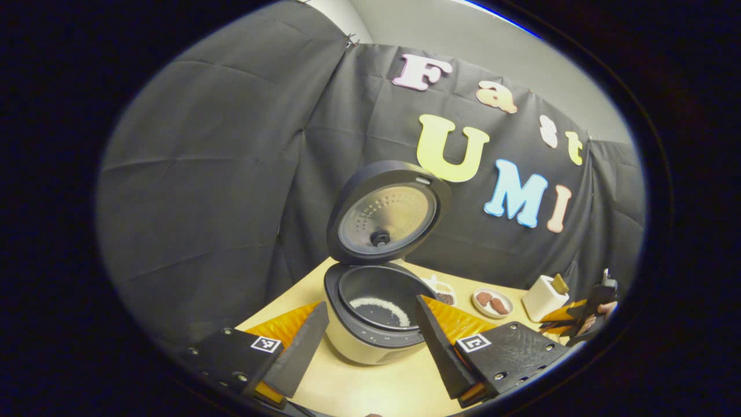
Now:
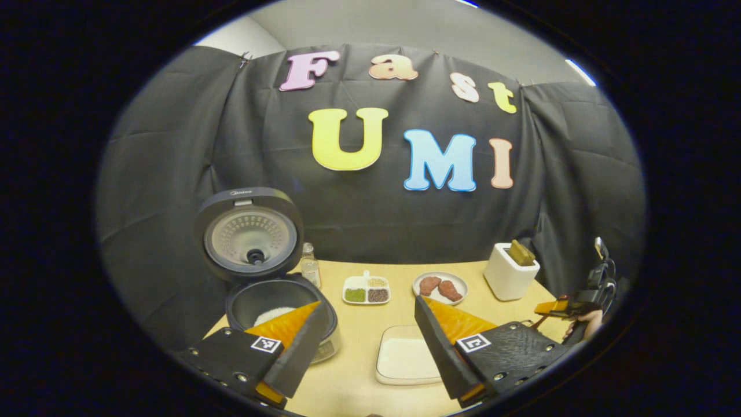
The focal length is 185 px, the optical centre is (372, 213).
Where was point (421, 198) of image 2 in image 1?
[493, 223]
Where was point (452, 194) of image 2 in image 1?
[517, 226]
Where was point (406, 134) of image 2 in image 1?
[498, 162]
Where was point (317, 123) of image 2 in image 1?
[426, 126]
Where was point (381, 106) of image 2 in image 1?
[484, 130]
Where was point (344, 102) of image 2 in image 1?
[452, 115]
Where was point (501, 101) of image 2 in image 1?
[572, 151]
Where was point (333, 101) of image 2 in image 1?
[443, 111]
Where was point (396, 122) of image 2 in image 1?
[492, 148]
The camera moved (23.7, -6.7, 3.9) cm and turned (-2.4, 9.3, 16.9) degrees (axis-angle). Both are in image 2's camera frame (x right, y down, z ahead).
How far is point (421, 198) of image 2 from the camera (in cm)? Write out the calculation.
Match in image 1: (493, 223)
Lens distortion: too large to triangulate
Estimated depth ≈ 84.6 cm
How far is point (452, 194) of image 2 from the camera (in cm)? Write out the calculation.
Match in image 1: (517, 226)
Lens distortion: too large to triangulate
Estimated depth ≈ 85.3 cm
